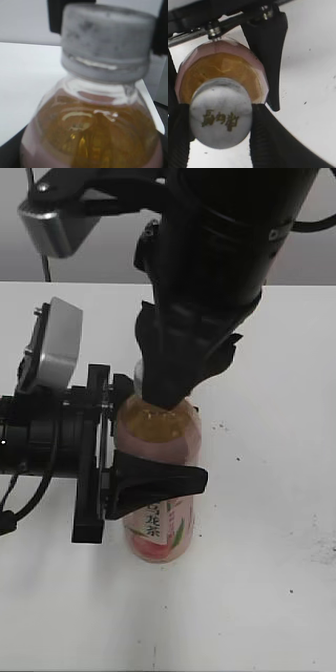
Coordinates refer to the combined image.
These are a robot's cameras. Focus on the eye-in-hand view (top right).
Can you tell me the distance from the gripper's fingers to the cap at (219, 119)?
about 1 cm

